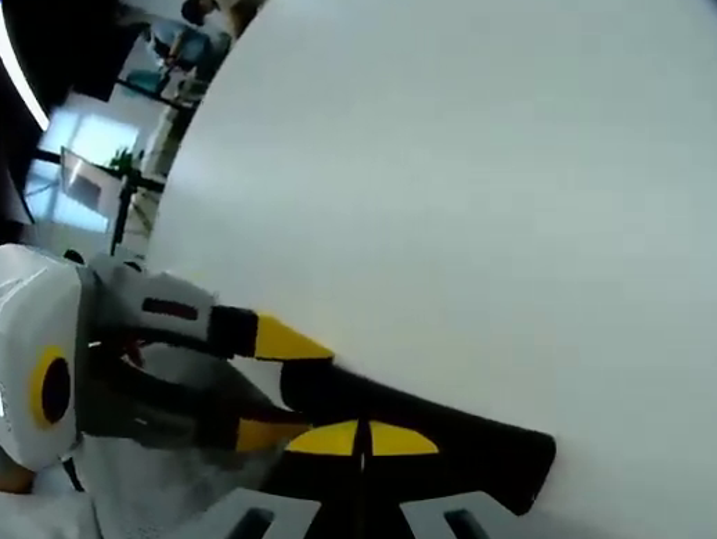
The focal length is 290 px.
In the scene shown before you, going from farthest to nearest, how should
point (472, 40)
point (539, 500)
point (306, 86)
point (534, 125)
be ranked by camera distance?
point (306, 86) → point (472, 40) → point (534, 125) → point (539, 500)

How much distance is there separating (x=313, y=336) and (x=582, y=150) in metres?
0.187

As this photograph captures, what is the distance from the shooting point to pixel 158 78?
45.25 inches

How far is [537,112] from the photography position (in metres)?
0.117

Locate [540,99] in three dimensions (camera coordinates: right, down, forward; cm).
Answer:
(9.7, -9.3, 11.6)

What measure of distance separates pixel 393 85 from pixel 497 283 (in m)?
0.160

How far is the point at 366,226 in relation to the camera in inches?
6.84

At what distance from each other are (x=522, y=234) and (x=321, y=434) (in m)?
0.116

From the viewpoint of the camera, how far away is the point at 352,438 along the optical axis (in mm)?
88

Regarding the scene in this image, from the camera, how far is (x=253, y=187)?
0.276 metres

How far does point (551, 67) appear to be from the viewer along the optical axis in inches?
4.37

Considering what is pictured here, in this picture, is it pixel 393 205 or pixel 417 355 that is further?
pixel 393 205

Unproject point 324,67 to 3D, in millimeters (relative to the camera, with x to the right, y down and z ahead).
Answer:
(-35, -212, 251)

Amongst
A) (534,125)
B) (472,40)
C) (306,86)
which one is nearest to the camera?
(534,125)

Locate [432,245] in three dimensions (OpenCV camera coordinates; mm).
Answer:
(37, -12, 144)

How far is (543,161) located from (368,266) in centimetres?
11.1

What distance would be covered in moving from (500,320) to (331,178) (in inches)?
5.83

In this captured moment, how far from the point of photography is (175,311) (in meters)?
0.111

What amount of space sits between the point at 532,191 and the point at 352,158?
12.2 centimetres

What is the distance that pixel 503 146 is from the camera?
0.128 metres

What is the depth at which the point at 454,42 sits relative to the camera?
0.514 ft

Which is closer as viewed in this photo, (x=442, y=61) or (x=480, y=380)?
(x=480, y=380)

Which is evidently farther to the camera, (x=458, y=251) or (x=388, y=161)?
(x=388, y=161)
